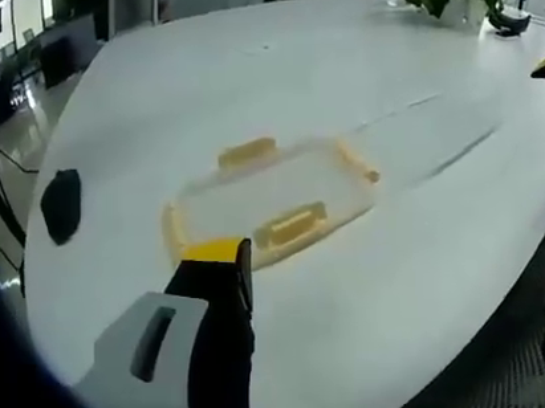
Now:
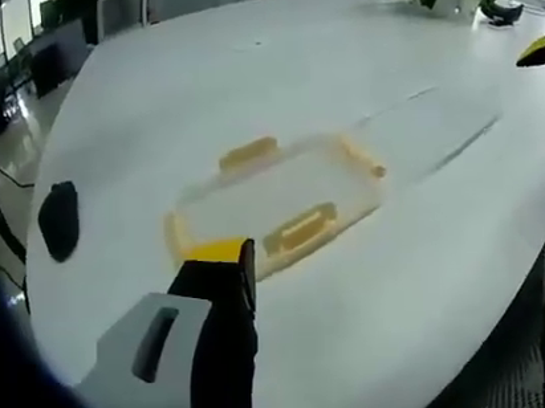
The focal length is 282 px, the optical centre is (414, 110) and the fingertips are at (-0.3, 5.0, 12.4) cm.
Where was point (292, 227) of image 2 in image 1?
[282, 222]
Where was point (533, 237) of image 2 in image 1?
[523, 247]
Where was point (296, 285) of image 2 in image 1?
[287, 281]
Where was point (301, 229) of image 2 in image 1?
[291, 226]
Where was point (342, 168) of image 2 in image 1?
[338, 172]
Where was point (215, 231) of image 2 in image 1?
[212, 228]
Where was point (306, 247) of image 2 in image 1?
[297, 243]
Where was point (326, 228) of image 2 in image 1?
[316, 227]
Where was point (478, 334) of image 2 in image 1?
[463, 337]
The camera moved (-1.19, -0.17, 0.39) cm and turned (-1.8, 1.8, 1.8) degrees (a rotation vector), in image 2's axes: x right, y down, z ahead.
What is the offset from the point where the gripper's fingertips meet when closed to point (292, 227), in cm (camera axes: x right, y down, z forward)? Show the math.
Match in image 1: (282, 222)
Lens distortion: too large to triangulate
Estimated depth ≈ 15.8 cm
Right of the camera ≈ -7.9 cm
Down from the camera ≈ 7.5 cm
From the fingertips = (right, down, depth) − fingertips = (-7.9, 7.5, 15.8) − (-0.3, 5.0, 12.4) = (-7.6, 2.5, 3.4) cm
Between the fingers? no
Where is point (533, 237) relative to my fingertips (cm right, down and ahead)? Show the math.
Match in image 1: (523, 247)
Lens distortion: large, but it has little effect on this depth
Without the rotation = (523, 247) rotated by (1.8, -1.8, -1.8) degrees = (515, 231)
Shift in x = 515 − 533 = -18 px
Pixels from centre = 515 − 414 = 101 px
Depth = (focal length × move right − pixels from centre × move ahead) / shift = (282 × (-1.19) − 101 × 0.39) / (-18) = (-335.58 − 39.39) / (-18) = -374.97 / (-18) = 20.8 cm
Right of the camera ≈ 10.2 cm
Down from the camera ≈ 10.9 cm
From the fingertips = (right, down, depth) − fingertips = (10.2, 10.9, 20.8) − (-0.3, 5.0, 12.4) = (10.5, 5.9, 8.4) cm
Between the fingers? no
